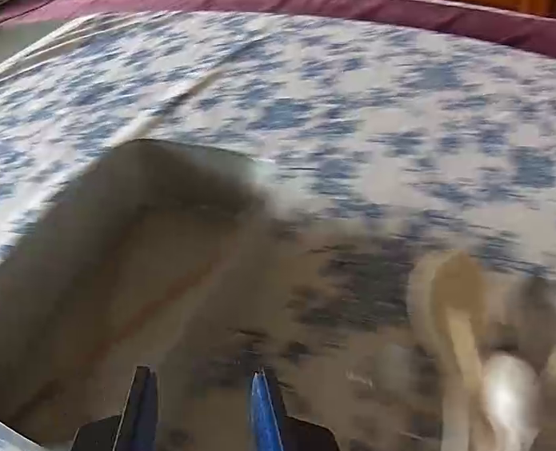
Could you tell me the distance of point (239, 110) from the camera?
458 millimetres

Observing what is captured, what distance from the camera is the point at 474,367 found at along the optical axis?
0.234 meters

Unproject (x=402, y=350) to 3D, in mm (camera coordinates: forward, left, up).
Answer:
(257, -69, -66)

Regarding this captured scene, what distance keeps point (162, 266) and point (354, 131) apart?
212 mm

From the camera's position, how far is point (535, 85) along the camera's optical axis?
496 millimetres

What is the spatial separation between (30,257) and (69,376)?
75 mm

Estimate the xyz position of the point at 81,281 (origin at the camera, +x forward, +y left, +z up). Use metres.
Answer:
(0.302, 0.128, -0.036)

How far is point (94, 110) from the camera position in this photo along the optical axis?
0.488m

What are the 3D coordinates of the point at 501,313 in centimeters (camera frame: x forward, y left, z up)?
(27.2, -13.5, -4.9)

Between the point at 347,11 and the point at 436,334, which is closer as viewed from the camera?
the point at 436,334

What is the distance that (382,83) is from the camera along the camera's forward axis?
1.608 ft

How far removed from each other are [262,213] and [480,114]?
0.935ft

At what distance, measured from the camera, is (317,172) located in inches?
14.95

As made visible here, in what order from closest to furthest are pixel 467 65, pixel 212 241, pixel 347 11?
pixel 212 241 → pixel 467 65 → pixel 347 11

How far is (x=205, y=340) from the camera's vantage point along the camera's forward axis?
9.95 inches

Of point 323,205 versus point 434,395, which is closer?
point 434,395

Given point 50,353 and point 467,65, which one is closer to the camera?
point 50,353

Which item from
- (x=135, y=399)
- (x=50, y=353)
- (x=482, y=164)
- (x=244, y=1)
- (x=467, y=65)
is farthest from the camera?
(x=244, y=1)

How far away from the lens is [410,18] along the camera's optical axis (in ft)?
3.144

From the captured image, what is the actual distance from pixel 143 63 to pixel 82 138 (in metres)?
0.179

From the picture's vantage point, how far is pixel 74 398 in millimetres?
239

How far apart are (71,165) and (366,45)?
0.375 metres

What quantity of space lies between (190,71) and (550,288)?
0.430 m
